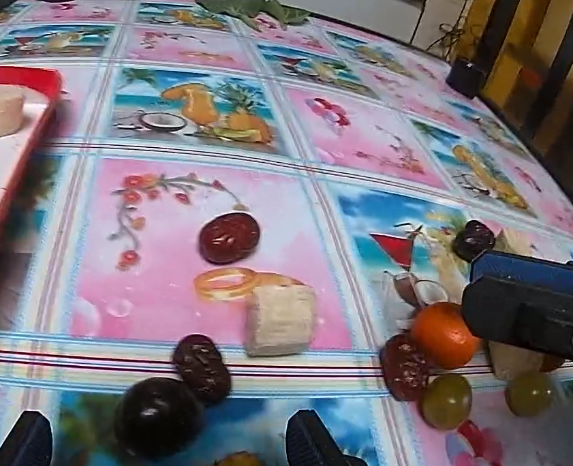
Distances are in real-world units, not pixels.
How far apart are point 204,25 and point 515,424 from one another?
53.6 centimetres

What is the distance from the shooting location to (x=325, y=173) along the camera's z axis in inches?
11.46

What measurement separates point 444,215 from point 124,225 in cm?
23.2

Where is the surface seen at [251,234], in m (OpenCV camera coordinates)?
(-0.017, 0.001, 0.201)

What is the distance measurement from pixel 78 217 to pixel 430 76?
26.19 inches

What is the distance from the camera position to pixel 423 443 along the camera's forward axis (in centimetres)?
16.1

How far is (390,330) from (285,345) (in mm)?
70

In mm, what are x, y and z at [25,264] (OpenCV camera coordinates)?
(-114, 11, 160)

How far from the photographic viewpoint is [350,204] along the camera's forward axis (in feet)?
0.89

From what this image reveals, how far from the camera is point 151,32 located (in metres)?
0.44

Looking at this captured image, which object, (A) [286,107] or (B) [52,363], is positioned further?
(A) [286,107]

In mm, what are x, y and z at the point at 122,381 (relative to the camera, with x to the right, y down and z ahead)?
(-59, 54, 137)

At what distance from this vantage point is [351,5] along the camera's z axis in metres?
1.39

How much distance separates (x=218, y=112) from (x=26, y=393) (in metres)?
0.25

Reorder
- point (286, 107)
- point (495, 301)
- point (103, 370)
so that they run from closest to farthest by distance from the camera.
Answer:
point (495, 301) < point (103, 370) < point (286, 107)

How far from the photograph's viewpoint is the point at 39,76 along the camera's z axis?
24.3 cm

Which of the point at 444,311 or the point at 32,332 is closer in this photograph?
the point at 32,332

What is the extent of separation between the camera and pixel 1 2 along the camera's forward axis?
1.571 ft

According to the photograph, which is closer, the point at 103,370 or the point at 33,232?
the point at 103,370

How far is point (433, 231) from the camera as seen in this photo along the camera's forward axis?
0.29m

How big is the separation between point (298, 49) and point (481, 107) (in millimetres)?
350

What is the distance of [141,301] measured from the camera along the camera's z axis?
16.7 centimetres

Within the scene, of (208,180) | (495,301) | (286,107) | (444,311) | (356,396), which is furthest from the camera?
(286,107)
